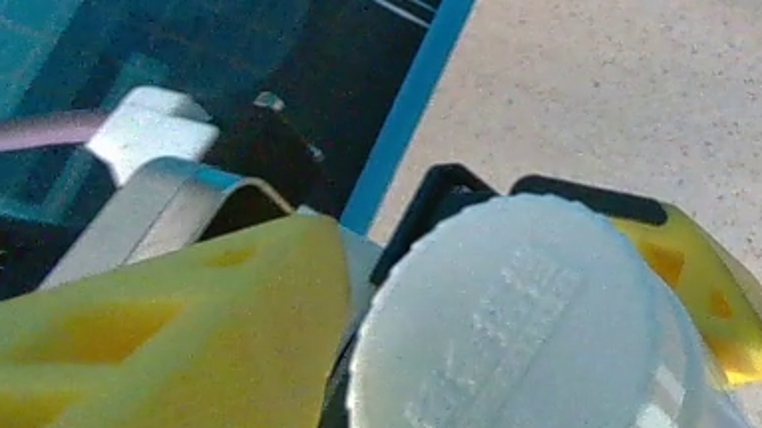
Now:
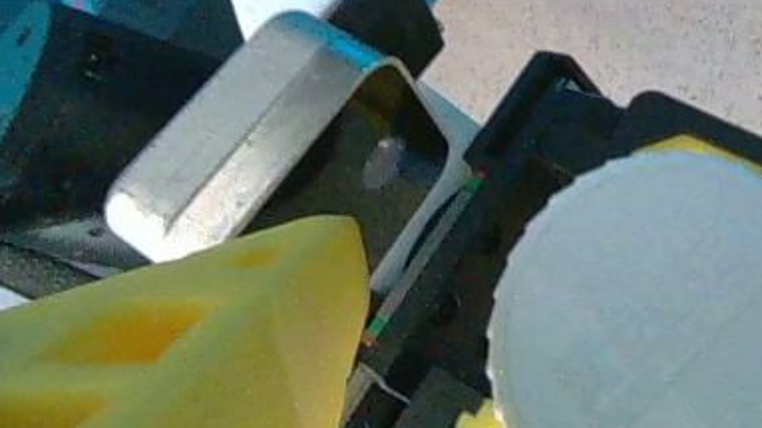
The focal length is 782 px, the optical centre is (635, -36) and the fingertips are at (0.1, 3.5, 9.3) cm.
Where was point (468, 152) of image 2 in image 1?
[373, 274]
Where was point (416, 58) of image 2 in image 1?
[287, 180]
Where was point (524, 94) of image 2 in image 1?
[422, 208]
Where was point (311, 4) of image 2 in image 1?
[183, 150]
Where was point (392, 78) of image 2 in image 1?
[255, 197]
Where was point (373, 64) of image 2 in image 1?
[233, 185]
